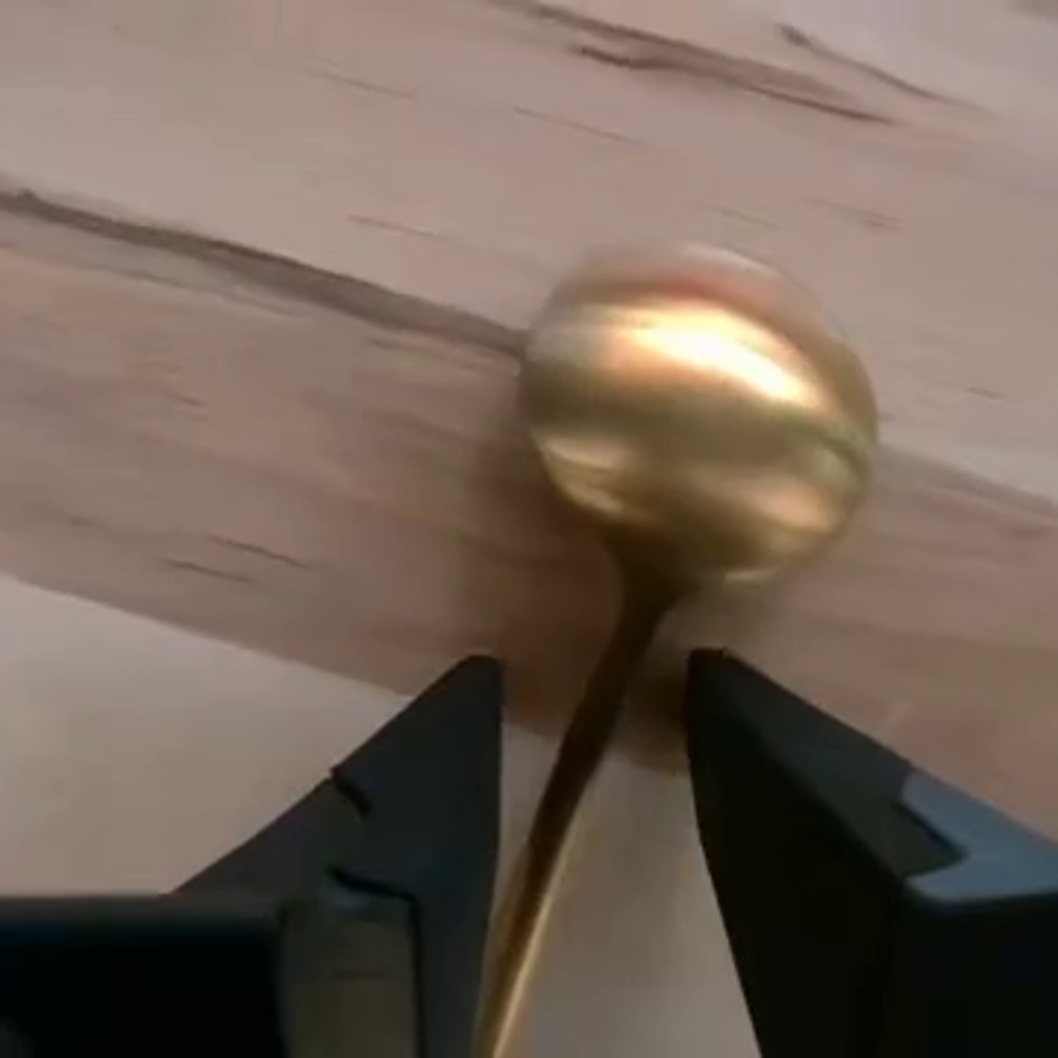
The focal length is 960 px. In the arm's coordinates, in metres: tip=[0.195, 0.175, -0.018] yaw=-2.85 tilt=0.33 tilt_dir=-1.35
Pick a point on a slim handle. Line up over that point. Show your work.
Slim handle: at (583, 771)
Spot straight below the gripper: (598, 691)
Offset right in the image: about -0.002 m
Offset up in the image: about -0.008 m
Image right, in the arm's axes = (cos(yaw), sin(yaw)) = (cos(-2.85), sin(-2.85)) = (-0.958, -0.287)
Image up, in the arm's axes = (-sin(yaw), cos(yaw)) = (0.287, -0.958)
Move = offset right * image right + offset up * image up = -0.002 * (-0.958, -0.287) + (-0.008) * (0.287, -0.958) = (0.000, 0.008) m
Target = tip + move = (0.195, 0.175) + (0.000, 0.008) = (0.195, 0.183) m
Length of the move = sqrt(0.000^2 + 0.008^2) = 0.008 m
Lined up before the move (within 0.02 m)? 0.008 < 0.02, so yes
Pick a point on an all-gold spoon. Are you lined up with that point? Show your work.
All-gold spoon: at (703, 412)
Spot straight below the gripper: (598, 691)
Offset right in the image: about 0.008 m
Offset up in the image: about 0.030 m
Image right, in the arm's axes = (cos(yaw), sin(yaw)) = (cos(-2.85), sin(-2.85)) = (-0.958, -0.287)
Image up, in the arm's axes = (-sin(yaw), cos(yaw)) = (0.287, -0.958)
Move = offset right * image right + offset up * image up = 0.008 * (-0.958, -0.287) + 0.030 * (0.287, -0.958) = (0.001, -0.031) m
Target = tip + move = (0.195, 0.175) + (0.001, -0.031) = (0.196, 0.144) m
Length of the move = sqrt(0.001^2 + (-0.031)^2) = 0.031 m
Lined up (within 0.02 m)? 0.031 >= 0.02, so no
